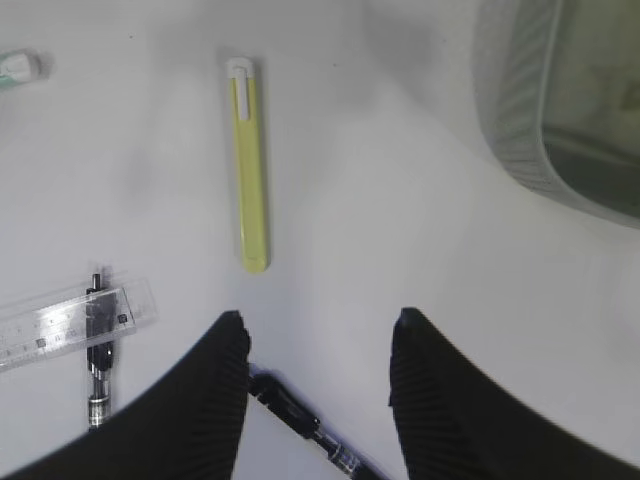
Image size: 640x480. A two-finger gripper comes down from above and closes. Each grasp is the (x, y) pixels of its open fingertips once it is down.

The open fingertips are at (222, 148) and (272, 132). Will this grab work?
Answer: Yes

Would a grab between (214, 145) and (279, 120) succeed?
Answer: Yes

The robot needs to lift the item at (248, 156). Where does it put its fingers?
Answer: [[219, 169], [280, 165]]

